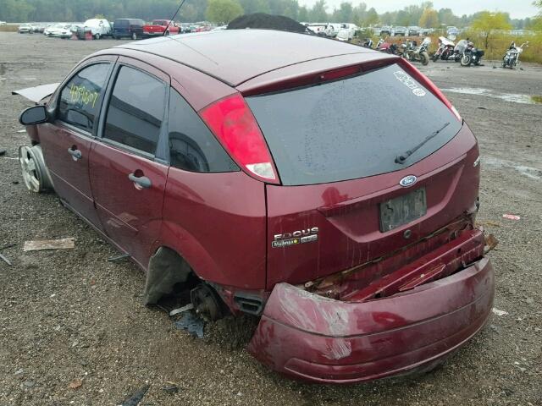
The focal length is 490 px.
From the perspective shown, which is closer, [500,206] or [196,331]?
[196,331]

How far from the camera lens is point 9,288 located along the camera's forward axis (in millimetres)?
3496

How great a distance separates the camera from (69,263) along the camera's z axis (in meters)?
3.85

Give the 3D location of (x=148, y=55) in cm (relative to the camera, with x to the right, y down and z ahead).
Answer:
(-77, -93, 307)

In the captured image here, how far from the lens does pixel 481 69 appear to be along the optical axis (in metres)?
22.4

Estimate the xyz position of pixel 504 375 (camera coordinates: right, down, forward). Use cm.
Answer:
(125, 93, 262)

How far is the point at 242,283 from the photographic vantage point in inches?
91.8

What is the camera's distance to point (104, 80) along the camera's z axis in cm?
340

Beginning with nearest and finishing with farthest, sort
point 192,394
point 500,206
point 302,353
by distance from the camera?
point 302,353
point 192,394
point 500,206

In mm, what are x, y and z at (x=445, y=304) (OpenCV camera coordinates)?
(798, 468, 2240)

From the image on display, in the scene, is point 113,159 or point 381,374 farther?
point 113,159

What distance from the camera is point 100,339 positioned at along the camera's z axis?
2953 millimetres

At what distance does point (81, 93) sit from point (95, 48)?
29456 millimetres

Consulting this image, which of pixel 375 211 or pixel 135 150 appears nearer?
pixel 375 211

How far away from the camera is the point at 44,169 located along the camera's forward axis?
493cm

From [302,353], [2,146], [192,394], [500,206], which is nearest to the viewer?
[302,353]

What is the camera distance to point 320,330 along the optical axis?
2.10 m

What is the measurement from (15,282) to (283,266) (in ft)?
7.74

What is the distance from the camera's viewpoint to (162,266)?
290 centimetres

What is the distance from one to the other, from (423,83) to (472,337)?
1548mm

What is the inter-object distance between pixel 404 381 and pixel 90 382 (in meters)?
1.67

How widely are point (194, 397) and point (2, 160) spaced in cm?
531

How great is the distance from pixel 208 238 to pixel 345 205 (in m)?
0.68
